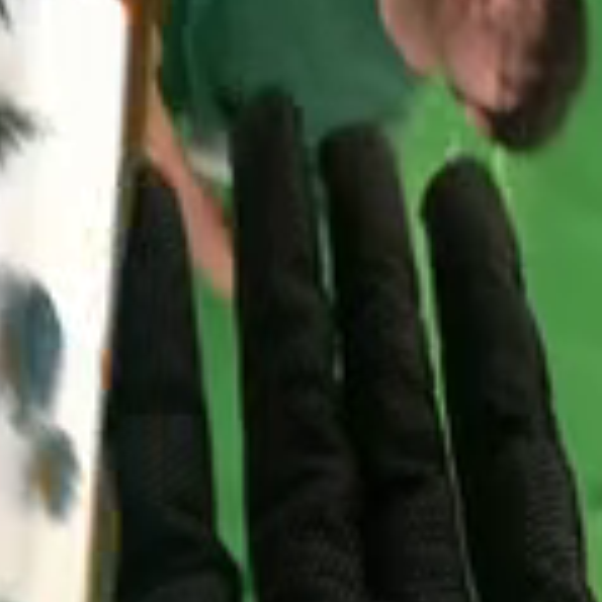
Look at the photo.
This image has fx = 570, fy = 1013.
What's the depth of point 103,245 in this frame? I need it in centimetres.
~44 cm

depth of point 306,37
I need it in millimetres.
~900 mm

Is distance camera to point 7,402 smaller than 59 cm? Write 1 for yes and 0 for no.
1

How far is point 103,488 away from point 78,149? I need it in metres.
~0.17 m

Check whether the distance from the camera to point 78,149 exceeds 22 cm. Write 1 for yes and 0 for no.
1

